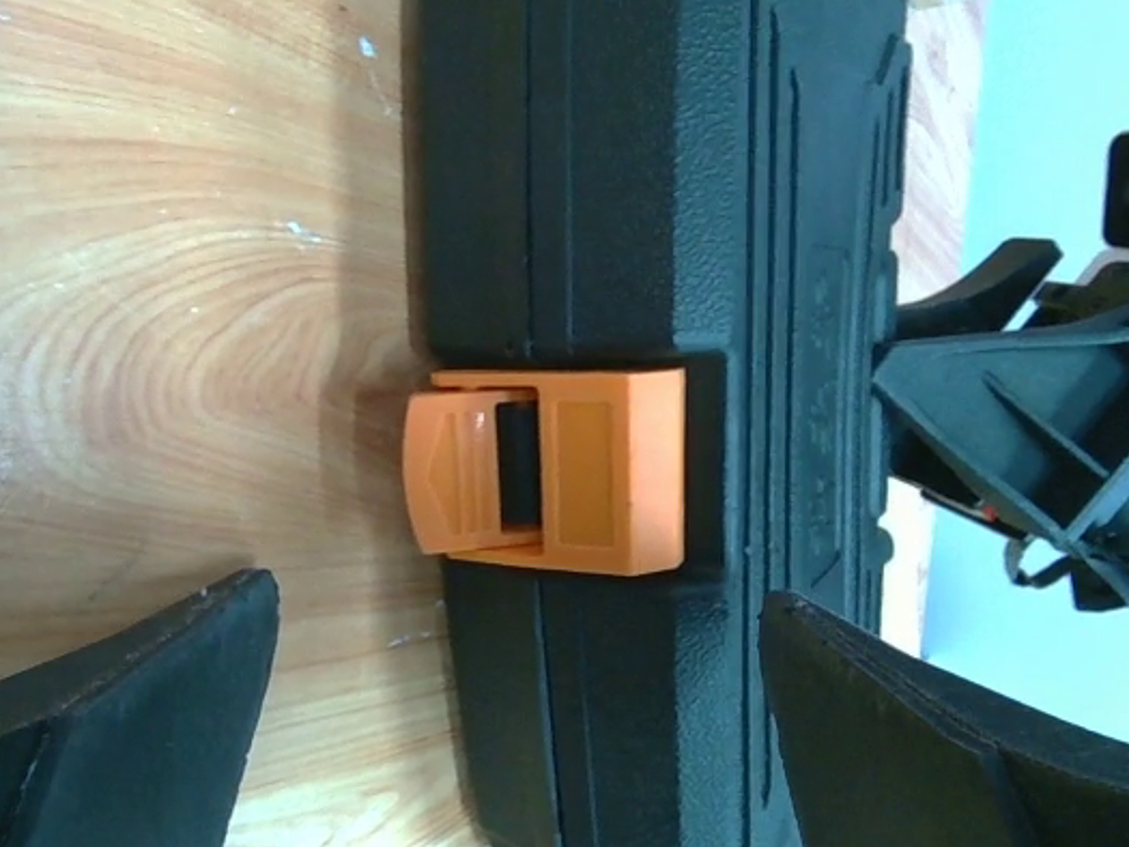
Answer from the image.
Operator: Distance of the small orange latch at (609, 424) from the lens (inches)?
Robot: approx. 5.8 in
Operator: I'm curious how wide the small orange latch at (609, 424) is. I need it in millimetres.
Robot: approx. 50 mm
